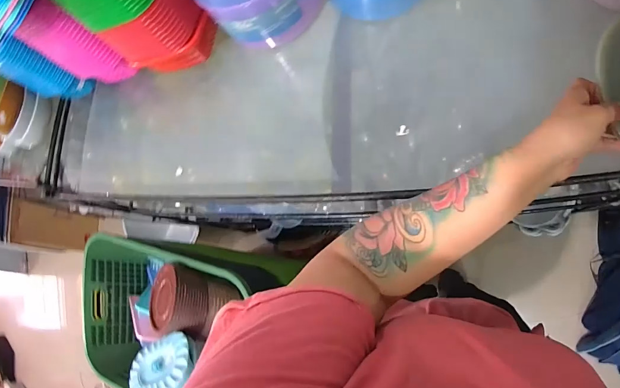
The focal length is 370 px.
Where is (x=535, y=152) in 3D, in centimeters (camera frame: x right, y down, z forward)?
(19.4, -3.1, 27.4)

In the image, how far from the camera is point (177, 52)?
1.602 ft

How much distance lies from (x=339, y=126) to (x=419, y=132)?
0.26m

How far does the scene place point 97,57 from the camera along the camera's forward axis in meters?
0.48

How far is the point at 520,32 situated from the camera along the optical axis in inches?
23.10

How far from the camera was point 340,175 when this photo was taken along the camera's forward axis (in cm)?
44.3

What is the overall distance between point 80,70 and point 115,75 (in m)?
0.07

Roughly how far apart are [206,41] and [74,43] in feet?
0.71

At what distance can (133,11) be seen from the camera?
0.36 metres

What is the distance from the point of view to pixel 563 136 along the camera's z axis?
0.862 ft

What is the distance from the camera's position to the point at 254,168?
25.14 inches

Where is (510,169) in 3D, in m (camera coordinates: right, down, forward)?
(0.172, -0.018, 0.284)

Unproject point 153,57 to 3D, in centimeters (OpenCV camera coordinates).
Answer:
(-25.4, -19.7, 51.1)

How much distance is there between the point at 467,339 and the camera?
275 mm

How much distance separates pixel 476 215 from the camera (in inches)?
11.68
